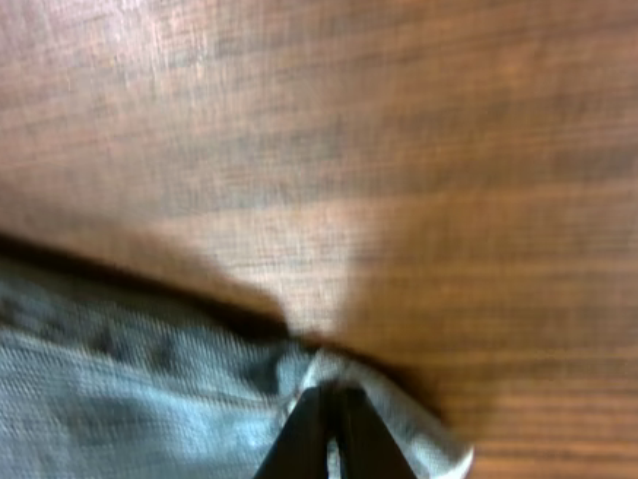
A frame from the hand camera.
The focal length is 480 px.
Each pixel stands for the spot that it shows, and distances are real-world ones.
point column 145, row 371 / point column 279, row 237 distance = 40 millimeters
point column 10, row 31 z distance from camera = 78 millimeters
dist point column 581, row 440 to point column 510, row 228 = 50 millimeters
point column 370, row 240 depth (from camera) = 79 millimeters
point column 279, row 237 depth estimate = 84 millimeters
